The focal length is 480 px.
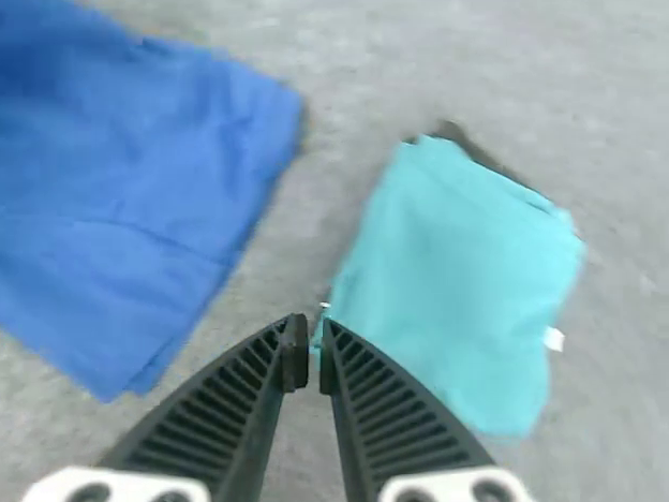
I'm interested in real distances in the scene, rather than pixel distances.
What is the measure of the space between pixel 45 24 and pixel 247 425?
30.2 centimetres

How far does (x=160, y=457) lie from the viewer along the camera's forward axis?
0.267ft

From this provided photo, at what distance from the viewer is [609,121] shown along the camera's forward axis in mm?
401

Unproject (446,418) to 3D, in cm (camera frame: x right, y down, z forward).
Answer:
(2.1, 3.2, 9.2)

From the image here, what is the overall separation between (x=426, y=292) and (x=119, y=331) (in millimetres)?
185

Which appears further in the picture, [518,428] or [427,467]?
[518,428]

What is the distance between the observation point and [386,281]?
0.293m

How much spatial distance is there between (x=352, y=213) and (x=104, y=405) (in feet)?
0.627

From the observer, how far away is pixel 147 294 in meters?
0.292

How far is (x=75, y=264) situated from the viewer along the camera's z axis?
0.284 metres

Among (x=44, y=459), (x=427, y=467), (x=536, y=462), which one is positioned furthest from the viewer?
(x=536, y=462)

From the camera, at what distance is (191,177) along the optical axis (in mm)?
306

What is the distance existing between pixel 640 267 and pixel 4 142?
46.2 centimetres

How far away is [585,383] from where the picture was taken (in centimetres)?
37.2

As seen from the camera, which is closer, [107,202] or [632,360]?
[107,202]

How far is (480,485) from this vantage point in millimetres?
75

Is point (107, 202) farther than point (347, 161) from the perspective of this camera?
No

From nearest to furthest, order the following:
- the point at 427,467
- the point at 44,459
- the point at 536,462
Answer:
the point at 427,467 → the point at 44,459 → the point at 536,462

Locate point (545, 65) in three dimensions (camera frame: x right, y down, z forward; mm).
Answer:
(170, -149, 389)

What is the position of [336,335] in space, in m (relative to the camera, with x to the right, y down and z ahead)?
(0.000, 0.023, 0.129)

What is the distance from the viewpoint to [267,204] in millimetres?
317

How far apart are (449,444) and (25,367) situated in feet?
0.880

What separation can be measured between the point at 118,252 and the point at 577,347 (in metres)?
0.335
